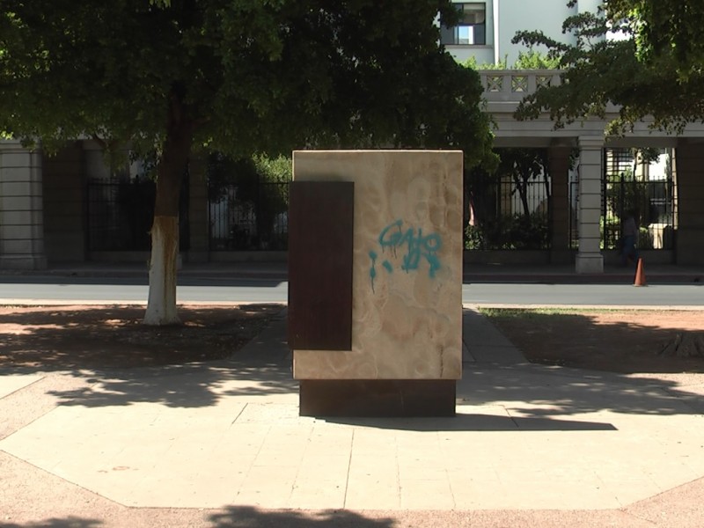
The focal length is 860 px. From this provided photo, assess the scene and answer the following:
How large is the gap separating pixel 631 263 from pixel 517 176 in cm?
694

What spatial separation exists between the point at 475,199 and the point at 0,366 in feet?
76.0

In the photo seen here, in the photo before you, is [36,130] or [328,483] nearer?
[328,483]

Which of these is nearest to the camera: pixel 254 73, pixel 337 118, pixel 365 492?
pixel 365 492

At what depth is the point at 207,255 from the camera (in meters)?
30.6

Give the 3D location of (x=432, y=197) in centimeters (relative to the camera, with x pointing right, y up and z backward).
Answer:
(70, 57, -747)

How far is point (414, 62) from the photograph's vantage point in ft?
41.1

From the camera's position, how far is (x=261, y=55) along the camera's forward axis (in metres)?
10.8

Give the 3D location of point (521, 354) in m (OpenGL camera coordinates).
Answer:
(2.24, -1.19, -11.41)

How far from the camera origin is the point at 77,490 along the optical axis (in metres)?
5.65

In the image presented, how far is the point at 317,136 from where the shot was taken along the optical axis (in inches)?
521

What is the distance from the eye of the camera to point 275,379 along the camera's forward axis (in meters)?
9.60

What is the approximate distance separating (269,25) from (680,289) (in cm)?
1581

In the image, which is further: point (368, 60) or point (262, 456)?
point (368, 60)

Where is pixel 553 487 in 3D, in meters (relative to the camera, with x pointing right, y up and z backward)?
(1.33, -1.48, -5.71)

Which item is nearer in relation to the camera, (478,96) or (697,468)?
(697,468)

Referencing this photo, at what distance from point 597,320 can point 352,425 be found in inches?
339

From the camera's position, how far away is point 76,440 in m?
6.86

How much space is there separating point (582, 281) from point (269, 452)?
1974 cm

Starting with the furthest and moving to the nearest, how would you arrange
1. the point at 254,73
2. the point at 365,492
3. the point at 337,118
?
1. the point at 337,118
2. the point at 254,73
3. the point at 365,492

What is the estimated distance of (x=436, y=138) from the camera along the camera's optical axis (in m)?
13.0

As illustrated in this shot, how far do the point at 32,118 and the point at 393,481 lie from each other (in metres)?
8.09

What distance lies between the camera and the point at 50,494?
5582 mm
